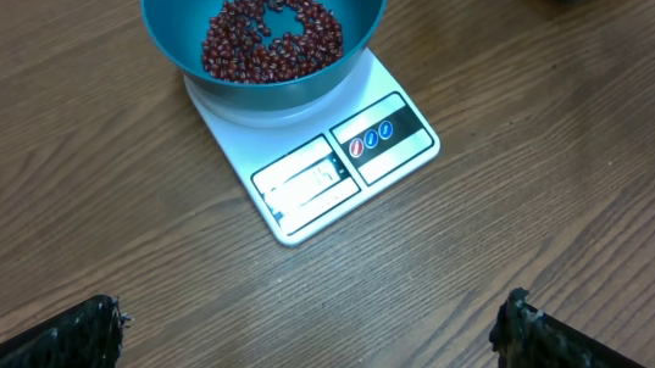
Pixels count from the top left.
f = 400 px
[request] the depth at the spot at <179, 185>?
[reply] about 32.2 centimeters
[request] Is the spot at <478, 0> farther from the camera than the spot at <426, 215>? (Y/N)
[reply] Y
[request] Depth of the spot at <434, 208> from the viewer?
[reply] about 31.8 centimeters
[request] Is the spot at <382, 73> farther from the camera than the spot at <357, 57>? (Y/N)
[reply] Y
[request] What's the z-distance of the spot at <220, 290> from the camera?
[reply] about 29.4 centimeters
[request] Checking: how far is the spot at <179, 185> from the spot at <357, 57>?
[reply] about 17.5 centimeters
